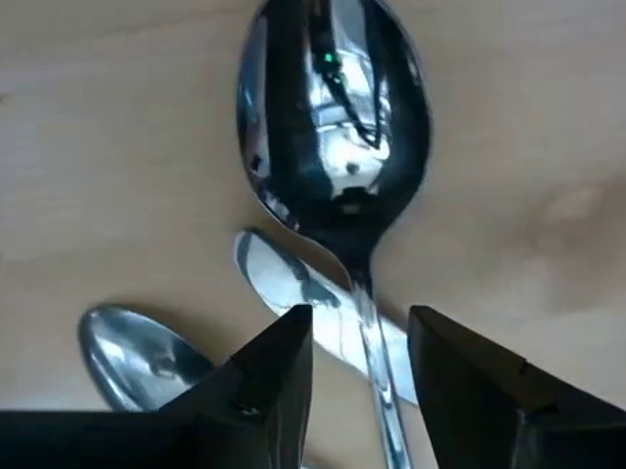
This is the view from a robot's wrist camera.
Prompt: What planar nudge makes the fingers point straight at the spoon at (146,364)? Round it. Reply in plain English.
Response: The move is 6 cm left and 2 cm down.

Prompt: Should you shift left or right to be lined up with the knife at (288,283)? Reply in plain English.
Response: Left.

